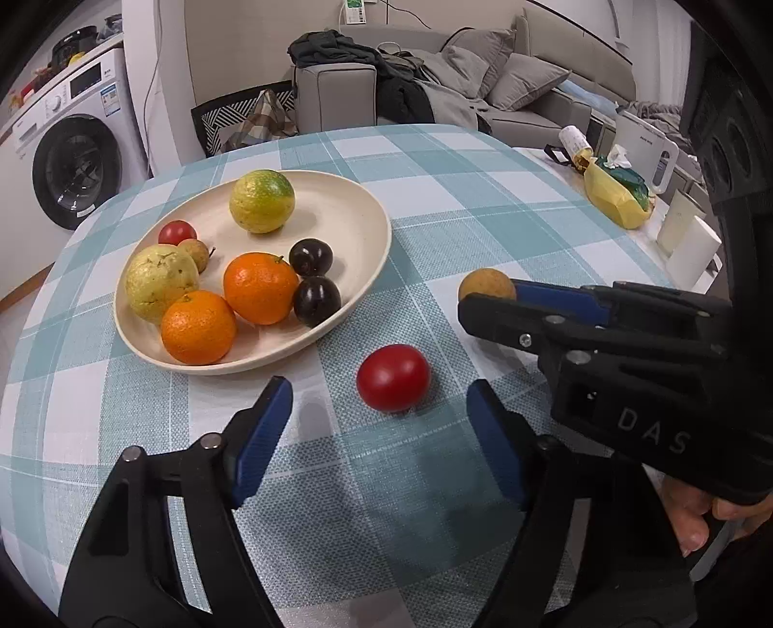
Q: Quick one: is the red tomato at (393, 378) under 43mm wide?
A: Yes
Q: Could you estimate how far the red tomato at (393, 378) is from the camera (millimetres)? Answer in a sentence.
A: The depth of the red tomato at (393, 378) is 114mm.
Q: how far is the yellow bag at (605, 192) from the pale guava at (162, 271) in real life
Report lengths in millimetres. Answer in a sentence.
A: As the crow flies, the pale guava at (162, 271) to the yellow bag at (605, 192) is 651mm.
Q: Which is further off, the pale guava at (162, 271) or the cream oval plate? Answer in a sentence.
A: Measured from the camera, the farther of the pale guava at (162, 271) and the cream oval plate is the cream oval plate.
